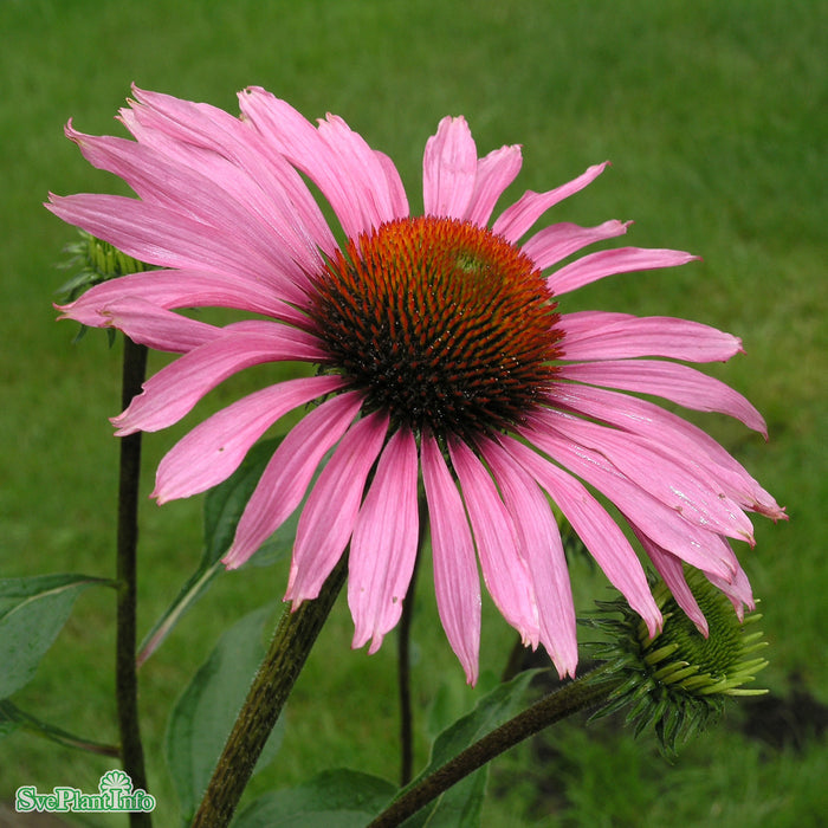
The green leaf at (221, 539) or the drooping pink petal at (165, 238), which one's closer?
drooping pink petal
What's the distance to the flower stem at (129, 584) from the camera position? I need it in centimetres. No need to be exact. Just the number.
22
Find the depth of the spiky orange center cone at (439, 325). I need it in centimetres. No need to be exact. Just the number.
22
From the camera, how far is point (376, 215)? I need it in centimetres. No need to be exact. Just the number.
24
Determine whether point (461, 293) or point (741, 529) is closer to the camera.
point (741, 529)
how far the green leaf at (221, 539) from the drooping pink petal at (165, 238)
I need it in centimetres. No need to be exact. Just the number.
6
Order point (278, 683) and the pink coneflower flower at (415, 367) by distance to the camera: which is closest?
point (278, 683)
